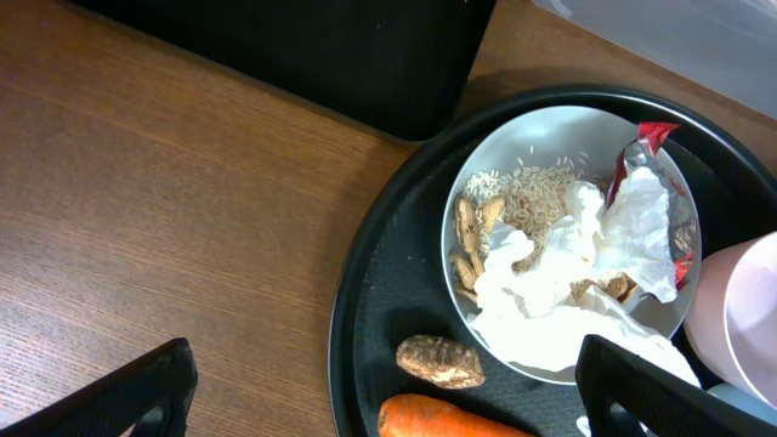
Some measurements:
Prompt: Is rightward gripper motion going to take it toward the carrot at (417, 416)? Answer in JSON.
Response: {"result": true}

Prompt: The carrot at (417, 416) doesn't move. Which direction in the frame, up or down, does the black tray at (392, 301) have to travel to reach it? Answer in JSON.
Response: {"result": "down"}

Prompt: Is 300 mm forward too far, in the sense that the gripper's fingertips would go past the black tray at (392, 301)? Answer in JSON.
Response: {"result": true}

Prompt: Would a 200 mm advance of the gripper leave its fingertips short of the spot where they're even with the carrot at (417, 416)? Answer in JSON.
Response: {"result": false}

